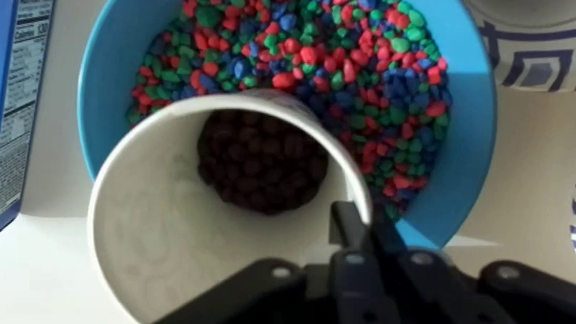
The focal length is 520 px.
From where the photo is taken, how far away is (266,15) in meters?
0.234

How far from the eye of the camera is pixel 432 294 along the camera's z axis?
110mm

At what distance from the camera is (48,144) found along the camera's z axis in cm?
29.9

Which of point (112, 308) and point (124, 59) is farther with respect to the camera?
point (112, 308)

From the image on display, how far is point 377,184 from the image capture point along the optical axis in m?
0.251

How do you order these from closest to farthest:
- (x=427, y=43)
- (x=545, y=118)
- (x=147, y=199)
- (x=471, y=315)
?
(x=471, y=315) < (x=147, y=199) < (x=427, y=43) < (x=545, y=118)

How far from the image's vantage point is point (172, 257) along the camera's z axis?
0.196m

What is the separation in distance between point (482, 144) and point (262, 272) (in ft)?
0.452

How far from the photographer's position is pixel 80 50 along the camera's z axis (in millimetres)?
279

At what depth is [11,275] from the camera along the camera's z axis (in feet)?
1.092

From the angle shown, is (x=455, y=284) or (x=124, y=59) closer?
(x=455, y=284)

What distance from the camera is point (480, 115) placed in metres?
0.220

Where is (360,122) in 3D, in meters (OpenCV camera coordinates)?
(0.033, -0.018, 0.242)

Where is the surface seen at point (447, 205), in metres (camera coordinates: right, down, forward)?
(0.071, 0.020, 0.236)

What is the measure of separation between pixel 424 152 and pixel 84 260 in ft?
0.722

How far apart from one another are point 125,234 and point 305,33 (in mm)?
119

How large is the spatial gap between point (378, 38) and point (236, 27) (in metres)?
0.063
